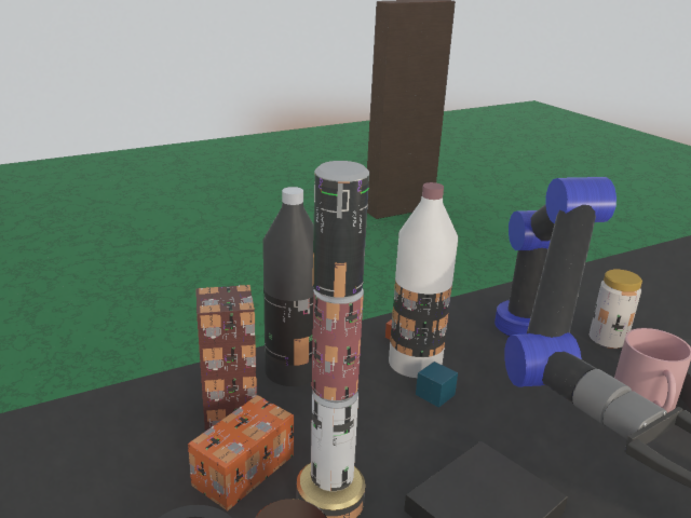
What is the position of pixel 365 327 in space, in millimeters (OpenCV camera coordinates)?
(36, 125, 1206)

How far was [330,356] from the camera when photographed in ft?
2.341

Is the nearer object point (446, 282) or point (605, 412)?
point (605, 412)

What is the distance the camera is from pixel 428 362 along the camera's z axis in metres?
1.065

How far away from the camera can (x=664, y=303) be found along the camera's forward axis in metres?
1.333

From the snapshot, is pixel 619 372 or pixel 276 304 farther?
pixel 619 372

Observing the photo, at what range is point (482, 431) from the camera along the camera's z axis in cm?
96.9

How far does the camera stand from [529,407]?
1023 mm

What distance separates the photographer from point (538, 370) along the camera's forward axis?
0.855 metres

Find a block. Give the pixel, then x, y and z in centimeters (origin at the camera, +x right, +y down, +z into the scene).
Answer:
[436, 383], at (13.5, 18.6, 99.7)

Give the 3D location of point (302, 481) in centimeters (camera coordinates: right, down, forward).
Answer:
(-5.3, 27.5, 81.3)

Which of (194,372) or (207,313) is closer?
(207,313)

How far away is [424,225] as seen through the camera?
976 mm

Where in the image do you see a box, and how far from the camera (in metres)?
(241, 451), 0.803 metres

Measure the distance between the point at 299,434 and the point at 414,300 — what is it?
0.263 m

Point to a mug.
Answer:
(651,370)

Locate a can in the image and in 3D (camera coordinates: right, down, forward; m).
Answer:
[336,346], at (-0.010, 0.094, 0.707)

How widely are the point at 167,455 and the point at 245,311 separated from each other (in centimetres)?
22.9

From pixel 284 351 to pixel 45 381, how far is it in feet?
5.643

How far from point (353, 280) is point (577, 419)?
0.516 meters

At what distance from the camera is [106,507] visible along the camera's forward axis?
0.802 m
